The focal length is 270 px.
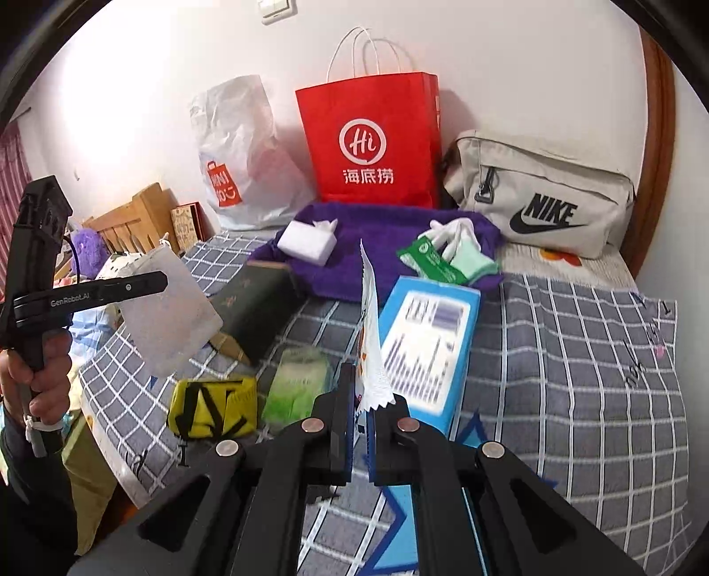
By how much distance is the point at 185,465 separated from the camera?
0.205m

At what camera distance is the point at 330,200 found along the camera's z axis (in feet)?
1.706

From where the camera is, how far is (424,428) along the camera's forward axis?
0.252 feet

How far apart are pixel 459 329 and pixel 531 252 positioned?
0.280 meters

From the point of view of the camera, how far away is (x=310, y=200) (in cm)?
53.6

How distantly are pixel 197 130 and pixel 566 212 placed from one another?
66.9 cm

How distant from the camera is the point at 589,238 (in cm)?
33.1

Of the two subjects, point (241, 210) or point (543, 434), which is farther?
point (241, 210)

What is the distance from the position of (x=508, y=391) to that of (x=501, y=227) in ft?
0.931

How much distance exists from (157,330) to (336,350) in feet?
0.631

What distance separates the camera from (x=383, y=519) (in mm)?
167

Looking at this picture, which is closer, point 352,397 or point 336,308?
point 352,397

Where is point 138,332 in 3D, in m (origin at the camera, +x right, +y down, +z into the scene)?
(-0.214, 0.031, 0.198)

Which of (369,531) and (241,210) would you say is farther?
(241,210)

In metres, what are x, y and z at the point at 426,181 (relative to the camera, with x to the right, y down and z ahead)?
(0.110, -0.202, 0.420)

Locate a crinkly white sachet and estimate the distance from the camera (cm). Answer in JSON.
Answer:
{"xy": [372, 346], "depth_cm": 10.8}

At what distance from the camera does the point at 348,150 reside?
1.402 ft

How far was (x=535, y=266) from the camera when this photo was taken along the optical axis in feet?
1.179
